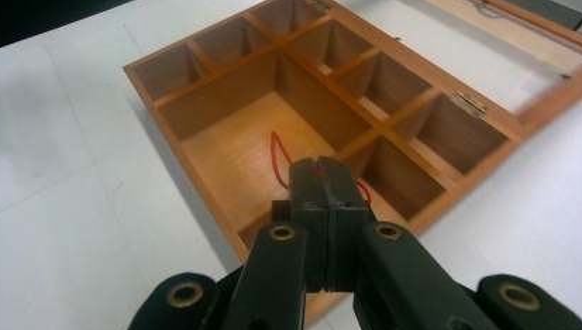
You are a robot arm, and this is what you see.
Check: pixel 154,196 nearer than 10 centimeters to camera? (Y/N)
N.
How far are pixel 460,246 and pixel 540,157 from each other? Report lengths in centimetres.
Approx. 11.4 centimeters.
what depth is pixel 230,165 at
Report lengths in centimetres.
Approx. 26.4 centimeters.
